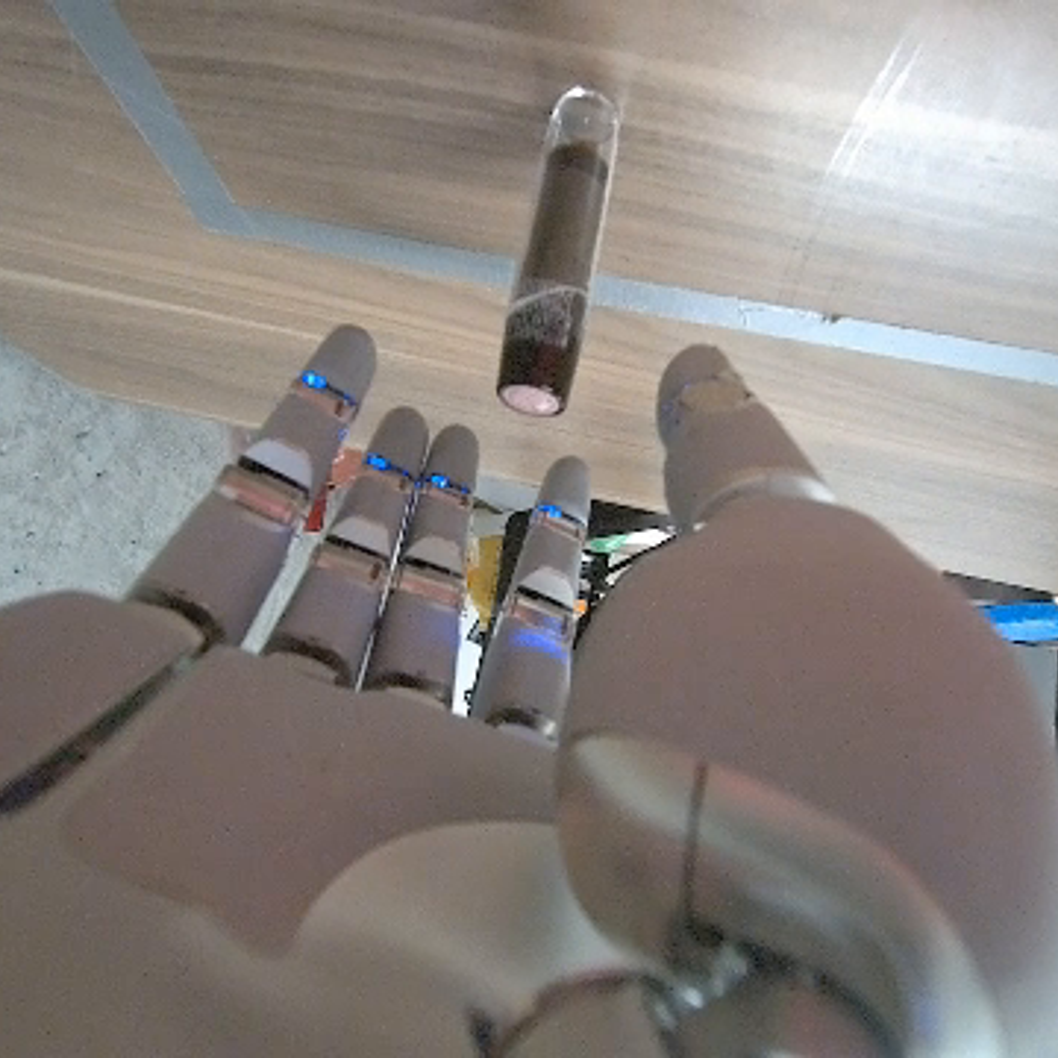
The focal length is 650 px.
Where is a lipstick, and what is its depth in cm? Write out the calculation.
Pixel: (551, 251)
Endpoints: (529, 412), (586, 90)
Size in pixels = sqrt((586 - 529)**2 + (412 - 90)**2) = 327 px
True size ~ 8.0 cm
Distance = focal length * true size / size in pixels = 650 * 8.0 / 327 = 15.9 cm
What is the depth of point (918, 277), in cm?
20.3
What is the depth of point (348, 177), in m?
0.214
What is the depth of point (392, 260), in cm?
25.1
